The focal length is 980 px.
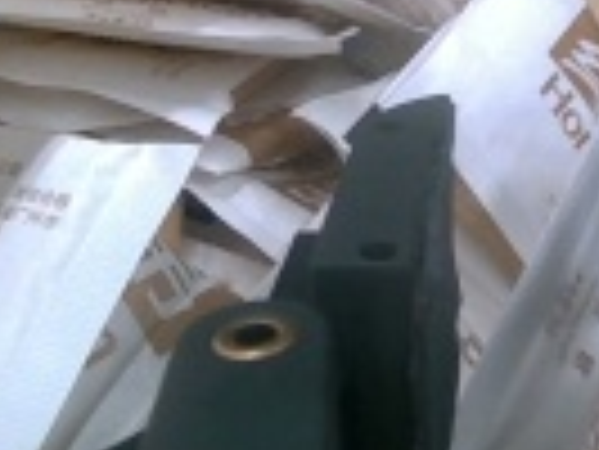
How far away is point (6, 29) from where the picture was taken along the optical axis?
159mm

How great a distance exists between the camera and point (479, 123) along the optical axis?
0.448 ft

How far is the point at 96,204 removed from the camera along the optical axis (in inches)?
4.73

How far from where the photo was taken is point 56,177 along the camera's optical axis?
0.124m

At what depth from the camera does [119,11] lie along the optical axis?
5.82 inches

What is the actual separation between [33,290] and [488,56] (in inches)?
2.77

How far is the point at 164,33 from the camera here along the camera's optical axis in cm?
14.3

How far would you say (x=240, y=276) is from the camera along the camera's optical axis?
13.0cm

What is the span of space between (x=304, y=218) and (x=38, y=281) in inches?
1.55

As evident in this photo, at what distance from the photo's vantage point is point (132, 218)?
0.387ft

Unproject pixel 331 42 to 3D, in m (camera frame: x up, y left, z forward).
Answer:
(0.028, -0.005, 0.149)

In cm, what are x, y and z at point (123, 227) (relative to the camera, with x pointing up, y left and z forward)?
(0.0, 1.9, 11.8)

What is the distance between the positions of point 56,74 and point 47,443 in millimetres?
60

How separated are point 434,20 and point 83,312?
85 millimetres

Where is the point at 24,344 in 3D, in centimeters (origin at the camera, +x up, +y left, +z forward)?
(-1.2, 2.8, 11.3)

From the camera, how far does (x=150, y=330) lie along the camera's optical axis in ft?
0.387
